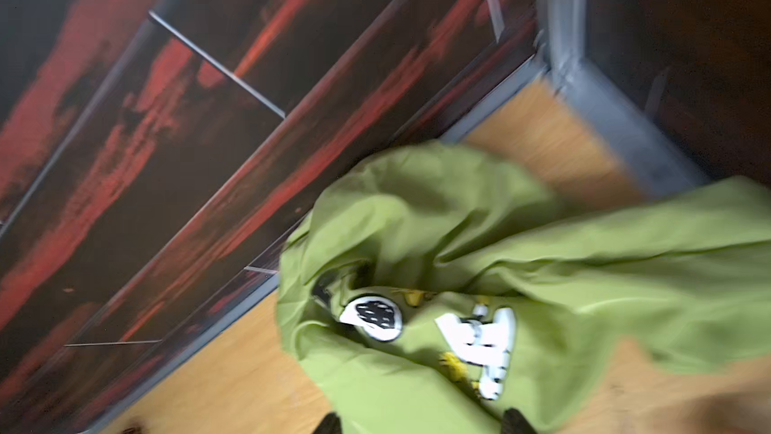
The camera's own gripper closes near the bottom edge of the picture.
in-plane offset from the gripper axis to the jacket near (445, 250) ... Right: 0.029 m; down: 0.029 m.
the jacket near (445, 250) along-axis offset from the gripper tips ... 0.179 m.
